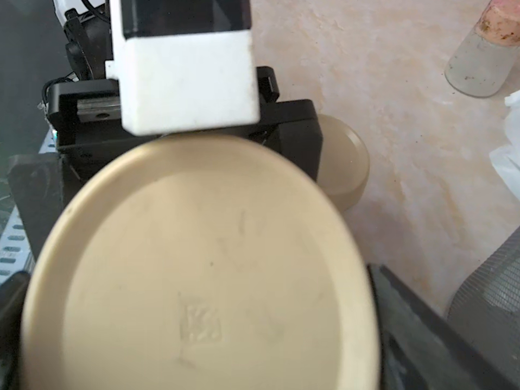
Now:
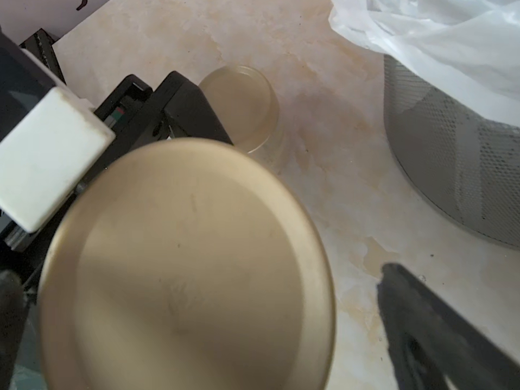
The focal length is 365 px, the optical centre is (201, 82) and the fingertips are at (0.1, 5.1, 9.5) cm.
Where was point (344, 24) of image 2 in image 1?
[518, 169]
